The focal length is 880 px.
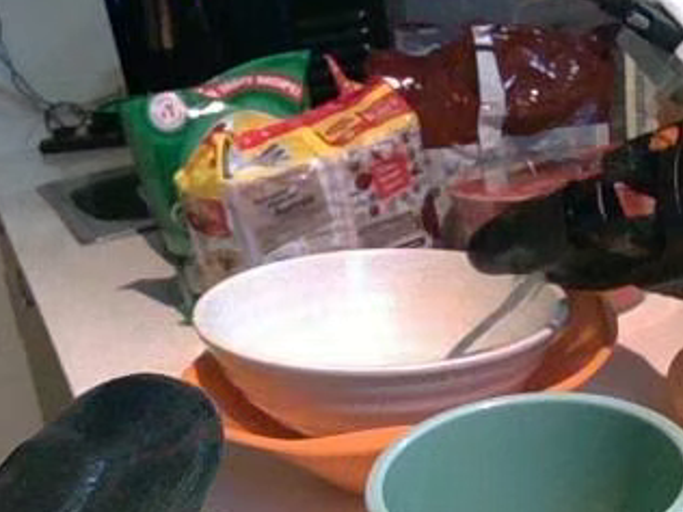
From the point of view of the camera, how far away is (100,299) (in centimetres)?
73.9

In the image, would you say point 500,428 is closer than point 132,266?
Yes

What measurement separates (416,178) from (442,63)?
0.084 m

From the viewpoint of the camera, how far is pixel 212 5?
659 millimetres

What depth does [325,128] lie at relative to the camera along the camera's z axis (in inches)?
22.25

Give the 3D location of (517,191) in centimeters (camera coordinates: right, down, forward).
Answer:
(10.5, -3.8, 52.1)

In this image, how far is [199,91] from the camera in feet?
2.031

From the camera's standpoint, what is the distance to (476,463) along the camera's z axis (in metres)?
0.259

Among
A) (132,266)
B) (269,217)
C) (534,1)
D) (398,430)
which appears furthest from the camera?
(132,266)

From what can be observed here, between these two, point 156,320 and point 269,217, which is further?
point 156,320

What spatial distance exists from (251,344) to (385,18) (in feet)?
1.215

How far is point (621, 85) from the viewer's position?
1.940ft

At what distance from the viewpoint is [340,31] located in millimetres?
691

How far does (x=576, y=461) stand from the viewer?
0.253m

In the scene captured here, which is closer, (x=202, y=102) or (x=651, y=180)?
(x=651, y=180)

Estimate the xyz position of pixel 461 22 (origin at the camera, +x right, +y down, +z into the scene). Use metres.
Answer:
(0.089, -0.169, 0.657)

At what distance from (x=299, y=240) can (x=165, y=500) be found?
451 millimetres

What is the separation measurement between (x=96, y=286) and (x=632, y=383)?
19.78 inches

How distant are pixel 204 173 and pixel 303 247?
0.238 ft

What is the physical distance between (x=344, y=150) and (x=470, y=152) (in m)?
0.091

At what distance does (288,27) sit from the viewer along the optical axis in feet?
2.219

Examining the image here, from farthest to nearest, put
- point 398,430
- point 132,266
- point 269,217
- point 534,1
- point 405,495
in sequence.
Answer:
point 132,266 > point 534,1 > point 269,217 > point 398,430 > point 405,495

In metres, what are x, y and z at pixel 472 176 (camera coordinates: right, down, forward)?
(0.087, -0.051, 0.580)
